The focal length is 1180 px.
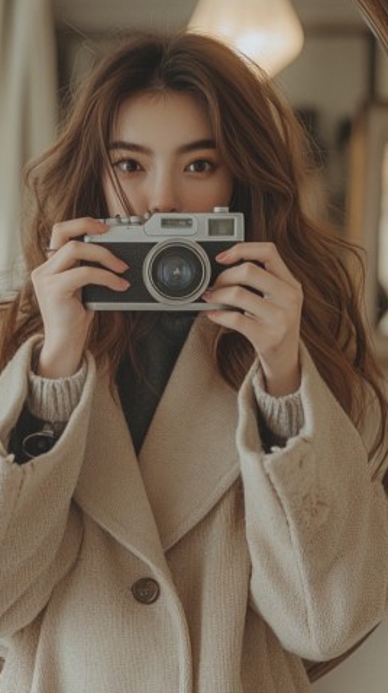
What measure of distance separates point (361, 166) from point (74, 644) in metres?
0.62

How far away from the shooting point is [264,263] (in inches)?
43.0

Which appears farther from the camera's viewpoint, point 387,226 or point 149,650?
point 387,226

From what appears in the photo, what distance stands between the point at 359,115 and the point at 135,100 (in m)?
0.28

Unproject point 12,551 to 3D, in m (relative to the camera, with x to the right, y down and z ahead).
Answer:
(-0.17, 0.19, 1.08)

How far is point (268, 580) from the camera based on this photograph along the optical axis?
110 cm

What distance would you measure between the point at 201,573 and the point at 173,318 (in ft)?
0.88

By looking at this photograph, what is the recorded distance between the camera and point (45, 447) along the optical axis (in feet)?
3.67

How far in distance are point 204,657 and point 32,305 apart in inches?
16.4

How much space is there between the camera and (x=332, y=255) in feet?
4.39

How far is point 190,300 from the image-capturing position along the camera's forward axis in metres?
1.08

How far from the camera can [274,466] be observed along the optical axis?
104 centimetres

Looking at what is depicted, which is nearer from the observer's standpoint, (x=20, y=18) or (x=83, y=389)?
(x=83, y=389)

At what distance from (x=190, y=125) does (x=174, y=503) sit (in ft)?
1.27

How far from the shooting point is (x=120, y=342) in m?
1.22

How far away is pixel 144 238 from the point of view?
42.6 inches

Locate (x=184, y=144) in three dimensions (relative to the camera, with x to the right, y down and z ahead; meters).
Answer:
(-0.01, -0.21, 1.22)

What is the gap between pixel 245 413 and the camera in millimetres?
1076

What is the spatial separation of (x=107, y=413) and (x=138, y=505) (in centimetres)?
10

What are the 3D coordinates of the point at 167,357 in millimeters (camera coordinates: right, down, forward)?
(-28, 11, 1238)

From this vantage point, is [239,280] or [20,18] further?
[20,18]
